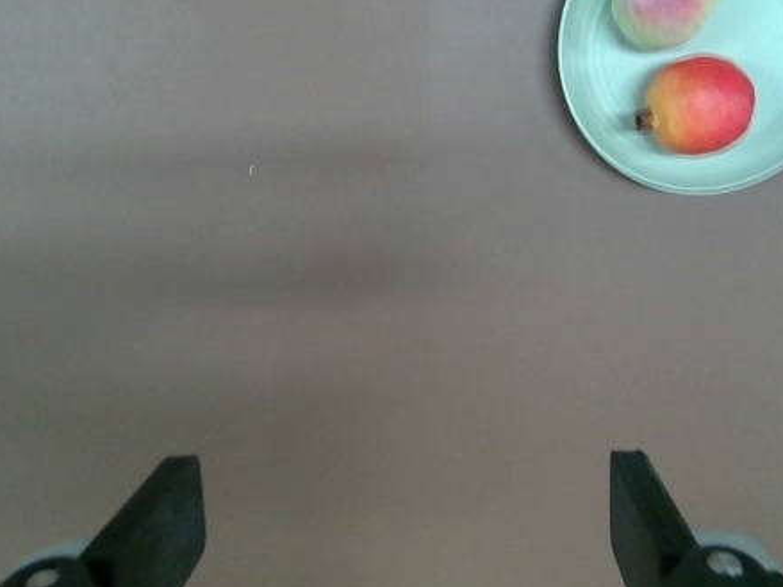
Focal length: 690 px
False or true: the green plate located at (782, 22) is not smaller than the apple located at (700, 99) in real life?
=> True
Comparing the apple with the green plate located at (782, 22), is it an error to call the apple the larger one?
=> Yes
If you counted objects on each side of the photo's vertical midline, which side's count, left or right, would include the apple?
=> Right
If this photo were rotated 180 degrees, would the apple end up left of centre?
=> Yes
